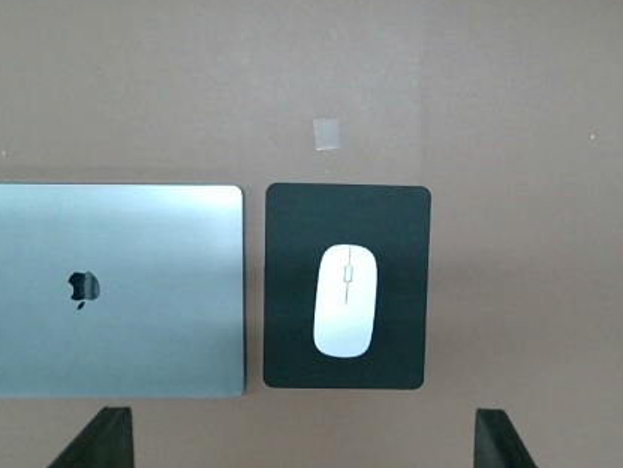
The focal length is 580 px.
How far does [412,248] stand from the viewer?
0.579 meters

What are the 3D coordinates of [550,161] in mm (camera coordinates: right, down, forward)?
(240, -73, 567)

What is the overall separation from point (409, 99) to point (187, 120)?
0.715ft

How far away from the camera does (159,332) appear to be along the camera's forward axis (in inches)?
23.05

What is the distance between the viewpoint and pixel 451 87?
0.559 m

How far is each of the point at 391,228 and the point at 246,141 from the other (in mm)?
167

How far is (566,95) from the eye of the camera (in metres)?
0.558

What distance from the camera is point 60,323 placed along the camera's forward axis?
0.588 meters

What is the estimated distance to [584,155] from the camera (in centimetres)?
56.5

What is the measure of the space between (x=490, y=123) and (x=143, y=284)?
1.237 feet

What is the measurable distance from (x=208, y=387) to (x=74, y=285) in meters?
0.166

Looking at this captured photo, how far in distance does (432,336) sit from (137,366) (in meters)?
0.296

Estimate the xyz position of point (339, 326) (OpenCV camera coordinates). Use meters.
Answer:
(0.028, 0.091, 0.585)

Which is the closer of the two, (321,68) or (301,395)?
(321,68)

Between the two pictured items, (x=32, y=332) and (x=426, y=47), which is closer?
(x=426, y=47)

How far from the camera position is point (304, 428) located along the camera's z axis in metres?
0.606

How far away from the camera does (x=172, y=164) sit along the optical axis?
1.884 feet

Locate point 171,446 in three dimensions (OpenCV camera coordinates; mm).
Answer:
(-142, 216, 611)

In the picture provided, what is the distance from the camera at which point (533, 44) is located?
0.552m

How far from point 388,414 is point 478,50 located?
37.8 cm
